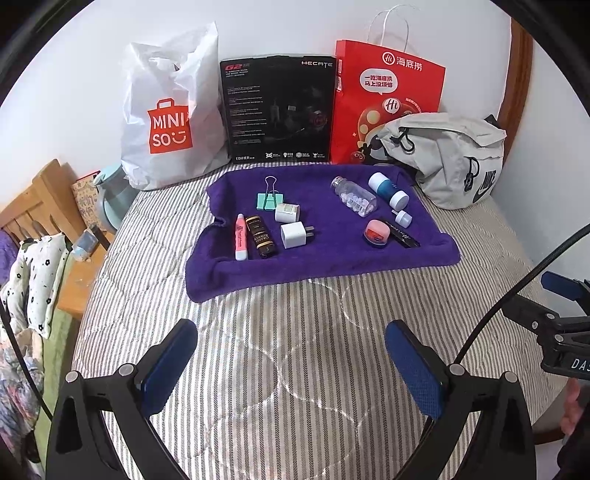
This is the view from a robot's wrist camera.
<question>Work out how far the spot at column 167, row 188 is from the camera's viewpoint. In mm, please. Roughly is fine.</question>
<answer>428</answer>
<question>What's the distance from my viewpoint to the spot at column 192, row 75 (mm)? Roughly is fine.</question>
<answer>272</answer>
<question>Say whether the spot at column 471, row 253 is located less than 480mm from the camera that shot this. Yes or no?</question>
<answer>Yes.</answer>
